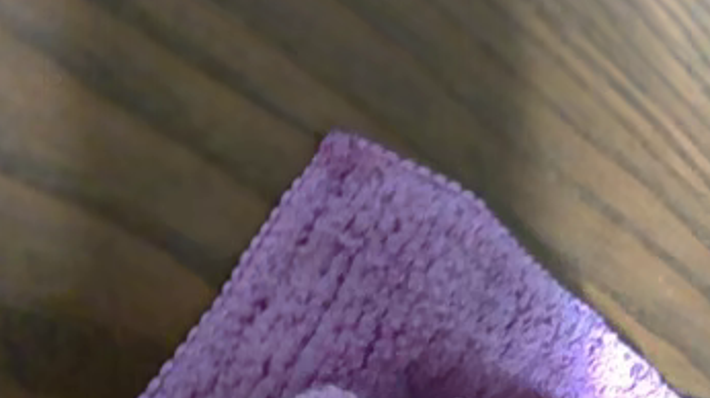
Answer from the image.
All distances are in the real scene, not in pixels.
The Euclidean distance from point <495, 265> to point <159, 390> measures 6 cm.
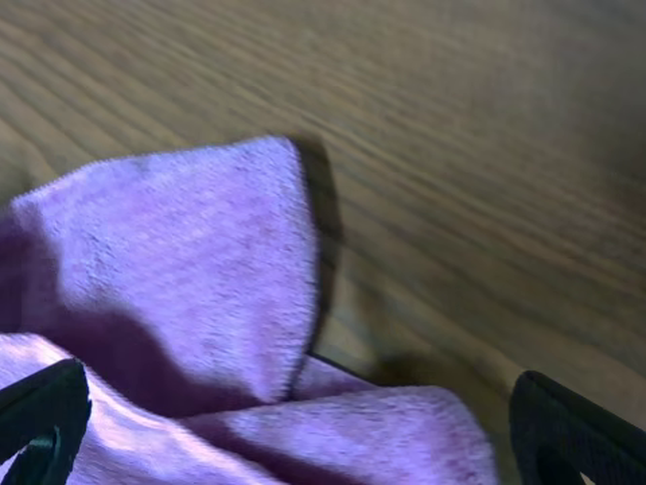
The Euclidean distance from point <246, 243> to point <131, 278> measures 6 cm.
